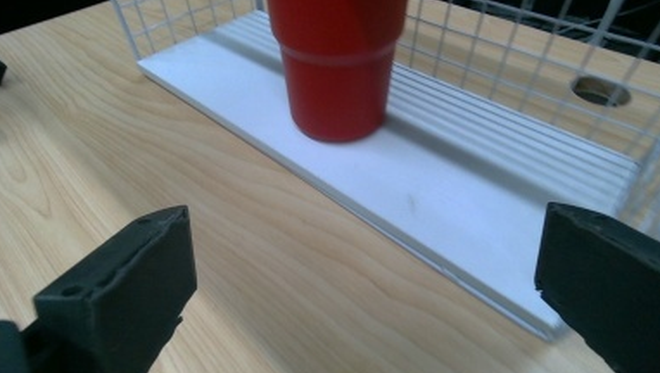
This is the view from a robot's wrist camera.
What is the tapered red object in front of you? It looks like a red cup.
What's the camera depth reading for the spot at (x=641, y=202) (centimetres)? 23.8 cm.
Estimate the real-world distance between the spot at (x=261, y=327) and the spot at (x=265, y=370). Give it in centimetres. 2.2 cm.
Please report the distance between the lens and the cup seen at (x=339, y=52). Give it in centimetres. 22.3 cm.
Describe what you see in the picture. A red cup stands on a white surface bordered by white wire mesh, on top of a light wood-grain table, with two dark gripper fingers at the sides of the view.
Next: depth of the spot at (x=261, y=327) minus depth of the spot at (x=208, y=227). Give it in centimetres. -4.6 cm.
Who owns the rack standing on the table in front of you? I can't tell from the photo who owns the rack.
